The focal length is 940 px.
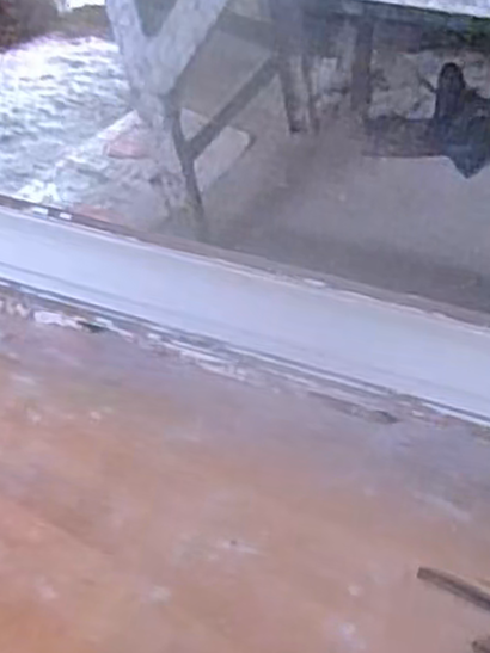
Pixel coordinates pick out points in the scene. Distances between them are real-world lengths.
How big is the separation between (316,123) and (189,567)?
2.15 meters

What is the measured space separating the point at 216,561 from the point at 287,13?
6.999 feet

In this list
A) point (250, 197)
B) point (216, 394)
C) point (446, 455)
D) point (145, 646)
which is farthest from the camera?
point (250, 197)

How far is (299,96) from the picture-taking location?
8.714 feet

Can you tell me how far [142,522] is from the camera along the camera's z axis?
726mm

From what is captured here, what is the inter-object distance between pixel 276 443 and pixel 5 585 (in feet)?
0.75

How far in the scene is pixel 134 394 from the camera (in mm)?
822

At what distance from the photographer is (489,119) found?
2592 mm

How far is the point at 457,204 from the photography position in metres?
2.43

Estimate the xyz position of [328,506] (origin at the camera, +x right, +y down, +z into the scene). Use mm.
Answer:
(63, 136, 705)

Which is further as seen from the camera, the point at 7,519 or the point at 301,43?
the point at 301,43

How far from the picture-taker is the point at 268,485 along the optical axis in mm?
728

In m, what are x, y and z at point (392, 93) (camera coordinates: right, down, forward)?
(0.422, -0.665, 2.668)

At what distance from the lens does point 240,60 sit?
2.56 meters

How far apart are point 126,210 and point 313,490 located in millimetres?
1911

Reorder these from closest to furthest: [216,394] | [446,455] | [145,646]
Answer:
[145,646] → [446,455] → [216,394]

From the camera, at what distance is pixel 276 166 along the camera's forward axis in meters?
2.71

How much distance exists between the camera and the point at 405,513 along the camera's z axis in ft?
2.27

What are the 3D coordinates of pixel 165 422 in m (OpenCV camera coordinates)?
(-0.066, 0.080, 0.794)

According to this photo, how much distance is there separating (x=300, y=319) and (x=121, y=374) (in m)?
0.17

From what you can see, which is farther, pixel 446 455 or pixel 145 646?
pixel 446 455

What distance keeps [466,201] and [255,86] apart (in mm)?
666

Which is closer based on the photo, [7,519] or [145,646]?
[145,646]
